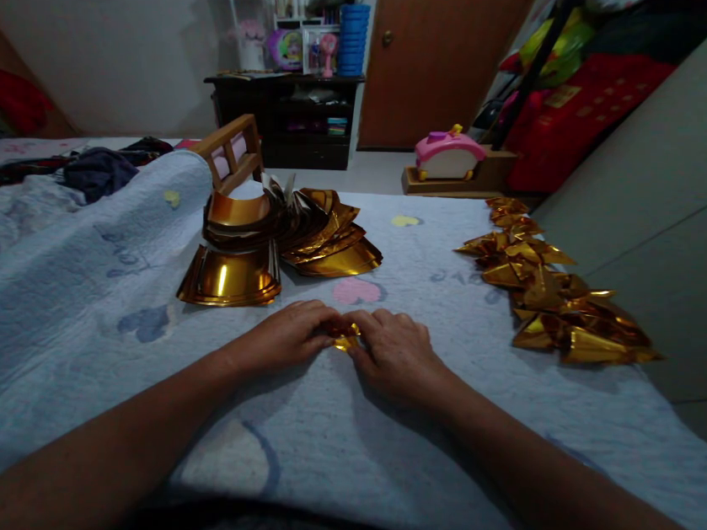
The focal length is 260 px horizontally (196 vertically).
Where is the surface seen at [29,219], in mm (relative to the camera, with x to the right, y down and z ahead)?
(-487, -89, 310)

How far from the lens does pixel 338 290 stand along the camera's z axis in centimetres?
38.8

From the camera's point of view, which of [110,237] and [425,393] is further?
[110,237]

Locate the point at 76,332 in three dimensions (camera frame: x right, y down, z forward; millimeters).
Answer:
(-377, 125, 310)

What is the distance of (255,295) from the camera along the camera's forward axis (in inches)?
12.57

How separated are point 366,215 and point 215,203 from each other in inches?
11.55

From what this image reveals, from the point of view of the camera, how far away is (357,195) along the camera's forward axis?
2.017 feet

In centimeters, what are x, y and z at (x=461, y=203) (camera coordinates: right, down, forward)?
(22.9, -18.0, 60.2)

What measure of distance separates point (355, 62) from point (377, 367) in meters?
1.842

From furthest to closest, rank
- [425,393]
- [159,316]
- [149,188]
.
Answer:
1. [149,188]
2. [159,316]
3. [425,393]

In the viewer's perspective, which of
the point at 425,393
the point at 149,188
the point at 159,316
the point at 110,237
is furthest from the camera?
the point at 149,188

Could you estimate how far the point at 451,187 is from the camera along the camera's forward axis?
114.2 cm

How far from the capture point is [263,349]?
0.244 metres

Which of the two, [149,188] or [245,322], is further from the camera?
[149,188]

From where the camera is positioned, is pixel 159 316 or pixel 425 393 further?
pixel 159 316

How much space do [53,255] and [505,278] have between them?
24.30 inches

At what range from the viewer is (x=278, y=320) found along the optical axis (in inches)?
10.75

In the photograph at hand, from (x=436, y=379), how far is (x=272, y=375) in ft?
0.496

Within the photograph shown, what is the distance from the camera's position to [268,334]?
25.7cm

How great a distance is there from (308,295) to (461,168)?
3.345 ft

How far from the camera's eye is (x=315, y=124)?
5.191 ft

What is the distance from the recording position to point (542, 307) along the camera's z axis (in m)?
0.350

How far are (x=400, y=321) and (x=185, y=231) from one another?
1.655 ft
